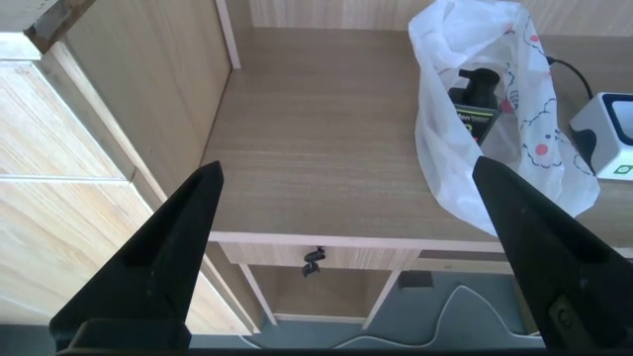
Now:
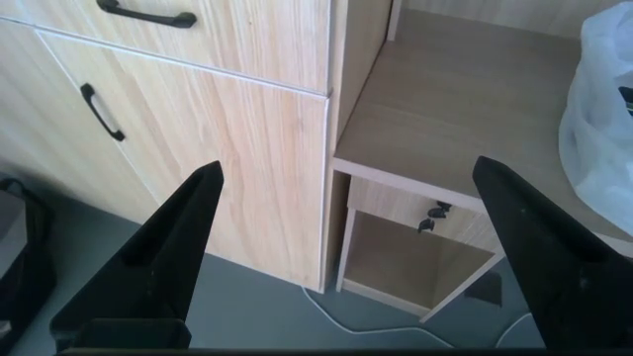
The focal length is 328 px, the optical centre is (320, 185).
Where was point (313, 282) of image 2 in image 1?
[240, 329]
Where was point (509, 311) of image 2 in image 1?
[443, 288]
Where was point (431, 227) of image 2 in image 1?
[316, 269]
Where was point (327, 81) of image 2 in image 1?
[117, 166]
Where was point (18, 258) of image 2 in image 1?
out of view
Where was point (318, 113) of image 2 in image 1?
[131, 196]
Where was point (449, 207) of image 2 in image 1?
[324, 249]
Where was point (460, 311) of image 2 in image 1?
[398, 305]
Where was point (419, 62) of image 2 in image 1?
[271, 88]
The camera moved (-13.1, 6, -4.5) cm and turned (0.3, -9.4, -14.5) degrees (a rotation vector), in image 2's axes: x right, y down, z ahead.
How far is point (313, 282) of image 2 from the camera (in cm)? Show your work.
Same point in image 1: (240, 329)
Lens distortion: small
Corrected for the turn = (240, 329) rotated by (-0.3, 9.4, 14.5) degrees = (262, 309)
Parallax in x = 262 - 313 = -51 px
Pixels from centre = 262 - 320 = -58 px
Depth = (focal length * move right - pixels from centre * move ahead) / parallax = (328 * (-13.1) - (-58) * (-4.5)) / (-51) = (-4296.8 - 261) / (-51) = -4557.8 / (-51) = 89.4 cm
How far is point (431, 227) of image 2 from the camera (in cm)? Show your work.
Same point in image 1: (316, 269)
Lens distortion: small
Corrected for the turn = (316, 269) rotated by (-0.3, 9.4, 14.5) degrees = (348, 274)
Parallax in x = 348 - 431 = -83 px
Pixels from centre = 348 - 320 = 28 px
Depth = (focal length * move right - pixels from centre * move ahead) / parallax = (328 * (-13.1) - 28 * (-4.5)) / (-83) = (-4296.8 - (-126)) / (-83) = -4170.8 / (-83) = 50.3 cm
